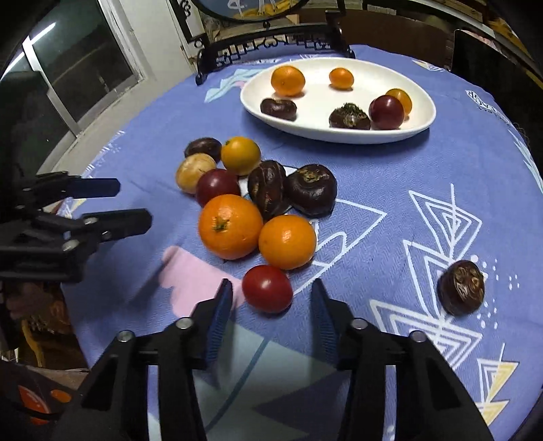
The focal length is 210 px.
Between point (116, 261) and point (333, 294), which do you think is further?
point (116, 261)

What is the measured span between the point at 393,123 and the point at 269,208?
15.4 cm

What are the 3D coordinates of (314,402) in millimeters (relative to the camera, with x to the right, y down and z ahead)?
(25, 104, 92)

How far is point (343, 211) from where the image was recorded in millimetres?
156

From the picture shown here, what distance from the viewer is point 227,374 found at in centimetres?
11.1

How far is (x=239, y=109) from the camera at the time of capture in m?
0.27

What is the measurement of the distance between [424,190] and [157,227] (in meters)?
0.26

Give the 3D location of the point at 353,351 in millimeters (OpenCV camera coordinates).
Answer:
(30, 45, 65)

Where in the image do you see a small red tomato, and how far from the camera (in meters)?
[267, 288], 0.115 meters

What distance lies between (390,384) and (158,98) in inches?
26.74

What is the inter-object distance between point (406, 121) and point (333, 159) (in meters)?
0.12

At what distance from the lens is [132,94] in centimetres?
86.9

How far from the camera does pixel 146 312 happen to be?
142 millimetres

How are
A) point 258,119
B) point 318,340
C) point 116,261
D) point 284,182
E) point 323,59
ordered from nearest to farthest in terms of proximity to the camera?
point 318,340 → point 284,182 → point 116,261 → point 258,119 → point 323,59

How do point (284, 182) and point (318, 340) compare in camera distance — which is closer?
point (318, 340)

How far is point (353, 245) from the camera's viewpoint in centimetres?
14.1

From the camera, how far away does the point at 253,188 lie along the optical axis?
158 mm

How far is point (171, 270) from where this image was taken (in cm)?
15.8
